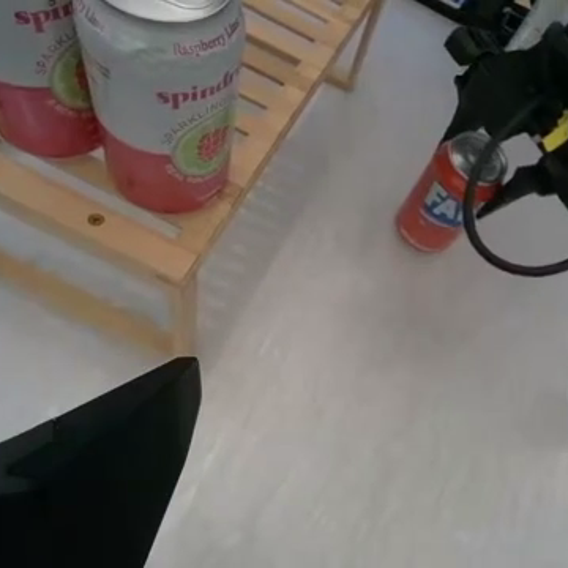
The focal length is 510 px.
How far in front of the tool tip does the orange-red can seen at (433,213) sit along the gripper's axis, ignoring sideways offset? [cm] No need to be exact. Answer: 36 cm.
Operator question: is the orange-red can seen at (433,213) to the gripper's left in this view? Write 1 for yes and 0 for no. Answer: 0
